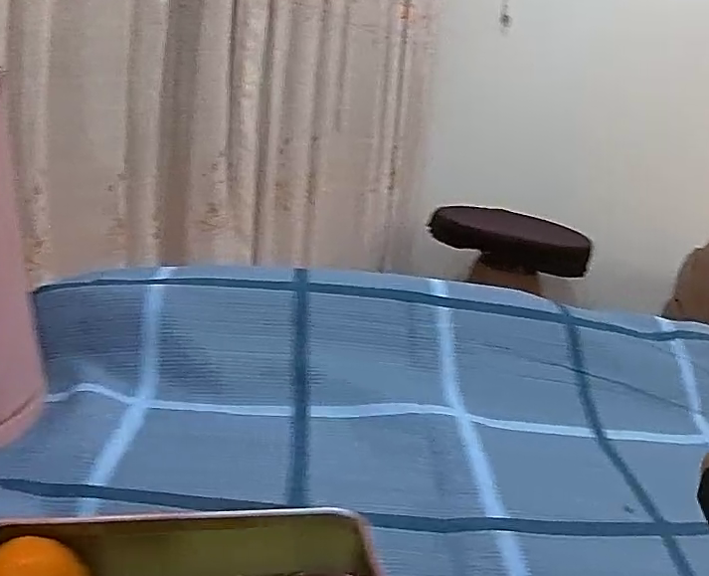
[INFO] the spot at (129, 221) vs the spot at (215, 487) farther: the spot at (129, 221)
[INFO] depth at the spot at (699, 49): 7 feet
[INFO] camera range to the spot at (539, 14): 8 feet
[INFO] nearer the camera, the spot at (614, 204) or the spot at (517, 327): the spot at (517, 327)
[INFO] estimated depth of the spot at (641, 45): 7 feet
